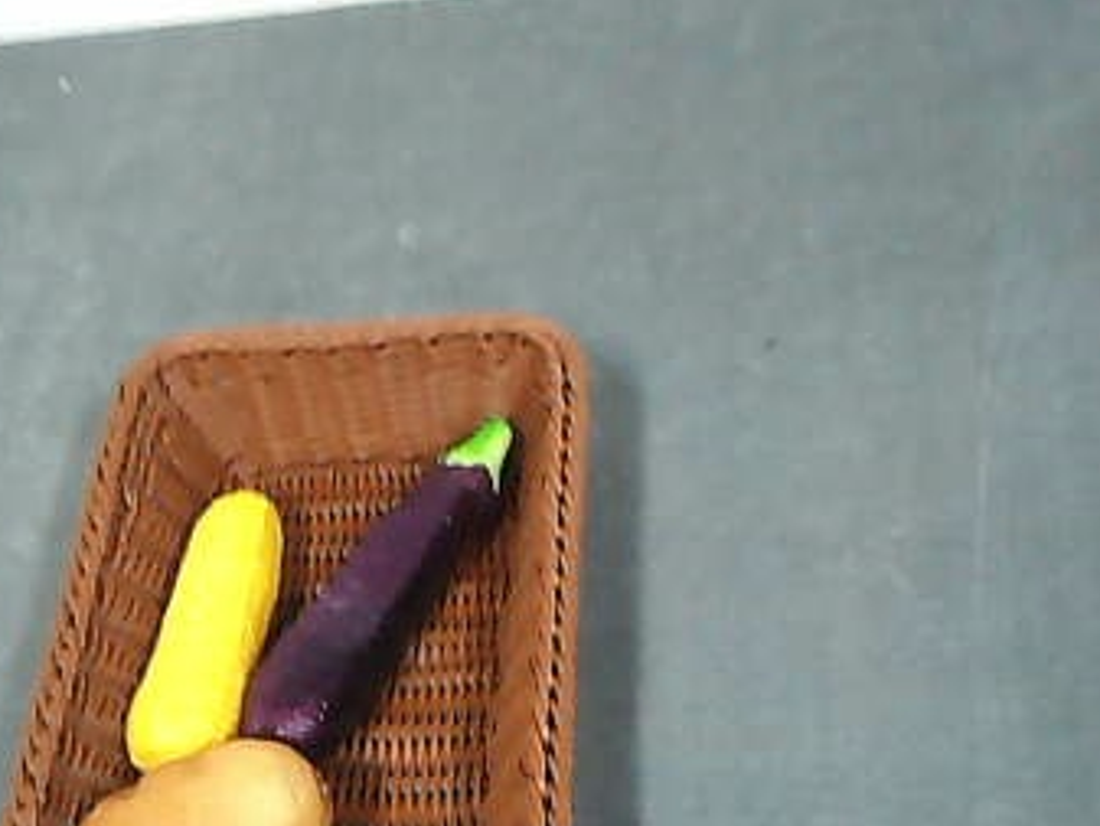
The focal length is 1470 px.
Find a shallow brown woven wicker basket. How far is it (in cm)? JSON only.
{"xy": [416, 765], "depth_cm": 54.8}
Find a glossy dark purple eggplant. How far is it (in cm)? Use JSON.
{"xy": [383, 605], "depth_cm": 54.2}
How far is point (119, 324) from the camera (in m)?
0.70
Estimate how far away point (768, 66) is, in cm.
74.0
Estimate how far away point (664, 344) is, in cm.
65.2
